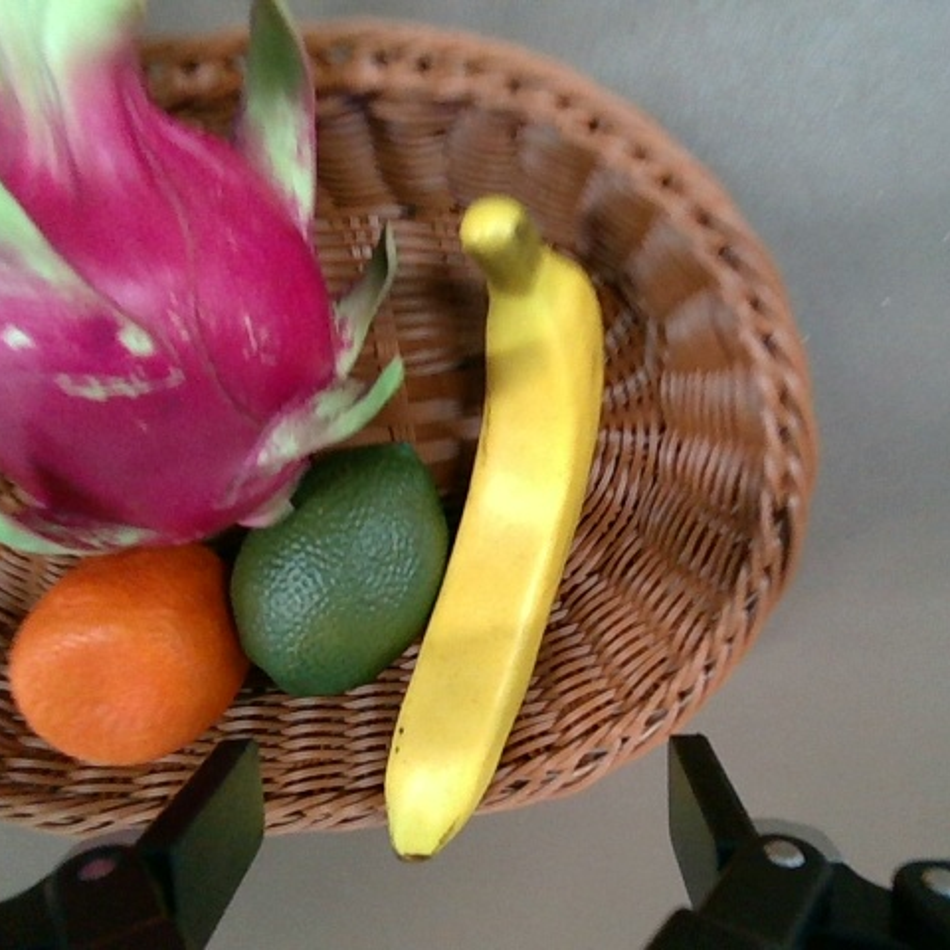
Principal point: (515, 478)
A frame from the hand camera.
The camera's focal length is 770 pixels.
Estimate where the banana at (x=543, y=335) is relative to the camera in 3D, returning x, y, z in m with axes x right, y down, z forward.
(0.008, -0.040, 0.213)
